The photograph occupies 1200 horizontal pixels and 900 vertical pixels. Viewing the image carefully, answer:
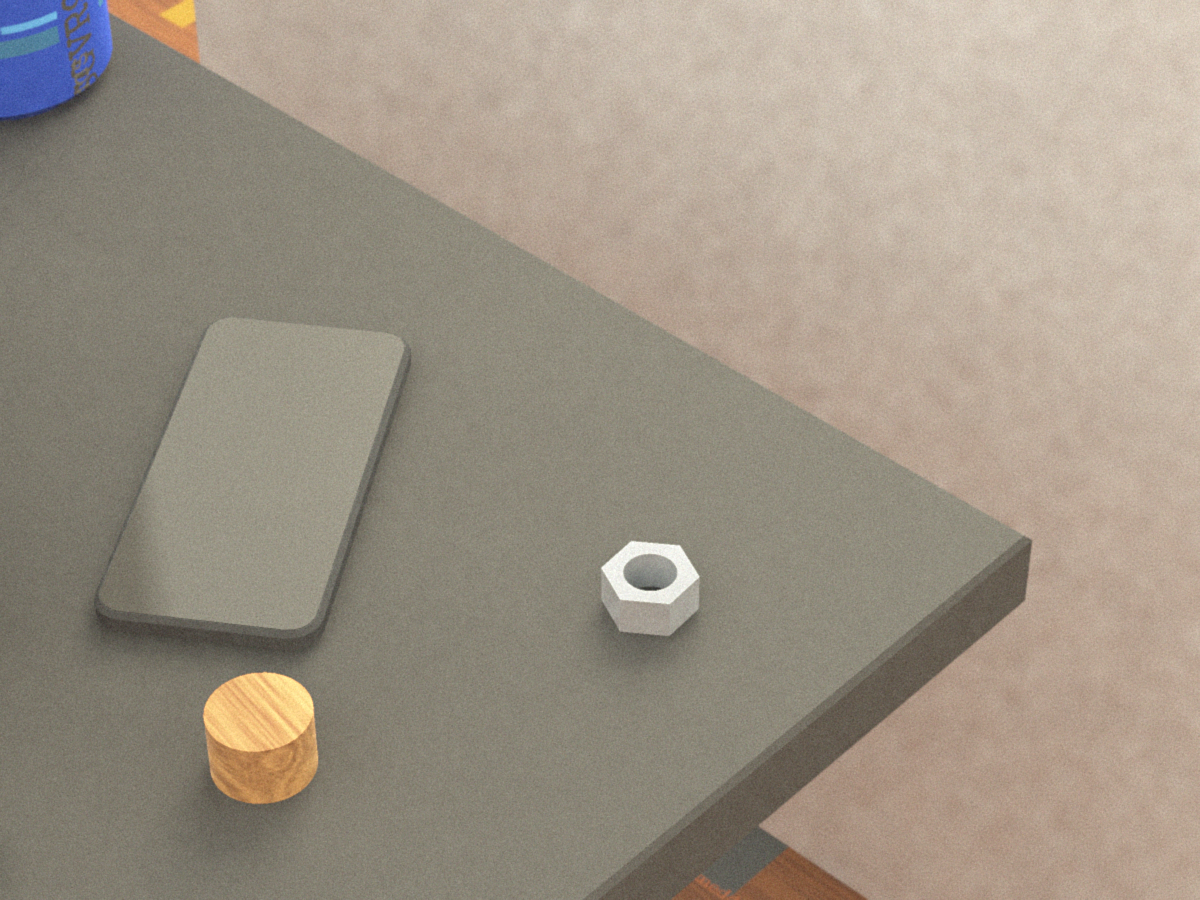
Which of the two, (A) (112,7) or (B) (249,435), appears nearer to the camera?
(B) (249,435)

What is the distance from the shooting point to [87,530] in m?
0.96

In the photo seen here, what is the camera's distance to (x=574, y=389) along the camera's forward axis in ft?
3.33

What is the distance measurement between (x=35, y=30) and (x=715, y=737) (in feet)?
1.28

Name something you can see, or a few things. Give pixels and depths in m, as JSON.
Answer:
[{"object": "nut", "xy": [650, 604], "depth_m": 0.919}]

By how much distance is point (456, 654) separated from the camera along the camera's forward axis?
921 mm

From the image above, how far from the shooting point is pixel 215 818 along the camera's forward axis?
0.87 m

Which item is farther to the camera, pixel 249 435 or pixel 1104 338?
pixel 1104 338

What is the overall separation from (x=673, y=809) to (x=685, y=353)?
0.20 metres

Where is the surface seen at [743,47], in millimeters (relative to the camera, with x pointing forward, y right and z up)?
(1389, 64, 181)

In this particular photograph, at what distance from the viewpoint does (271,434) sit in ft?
3.23

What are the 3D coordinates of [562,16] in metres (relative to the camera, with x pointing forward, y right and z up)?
(1.468, -0.018, 0.206)

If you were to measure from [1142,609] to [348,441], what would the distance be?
20.68 inches

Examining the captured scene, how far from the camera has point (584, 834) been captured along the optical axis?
86.7 cm

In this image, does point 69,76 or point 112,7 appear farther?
point 112,7

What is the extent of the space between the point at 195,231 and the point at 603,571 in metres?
0.23

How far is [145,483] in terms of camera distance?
967mm

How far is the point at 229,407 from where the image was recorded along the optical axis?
99.4 centimetres
